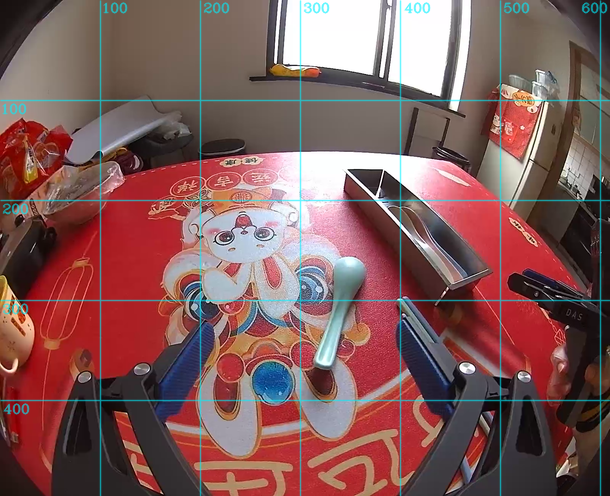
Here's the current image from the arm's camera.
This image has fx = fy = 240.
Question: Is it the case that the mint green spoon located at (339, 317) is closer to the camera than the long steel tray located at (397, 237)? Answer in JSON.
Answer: {"result": true}

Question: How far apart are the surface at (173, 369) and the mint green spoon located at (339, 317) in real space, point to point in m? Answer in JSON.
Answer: {"result_m": 0.167}

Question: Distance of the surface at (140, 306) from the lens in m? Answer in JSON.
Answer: {"result_m": 0.208}

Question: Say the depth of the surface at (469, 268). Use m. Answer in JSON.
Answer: {"result_m": 0.259}

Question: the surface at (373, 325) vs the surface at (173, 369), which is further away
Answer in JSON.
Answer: {"result": "surface at (373, 325)"}

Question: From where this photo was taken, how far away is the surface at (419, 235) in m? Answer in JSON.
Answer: {"result_m": 0.299}

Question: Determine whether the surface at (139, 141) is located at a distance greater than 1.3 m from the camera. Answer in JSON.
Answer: {"result": false}

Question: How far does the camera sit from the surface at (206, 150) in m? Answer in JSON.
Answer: {"result_m": 0.964}

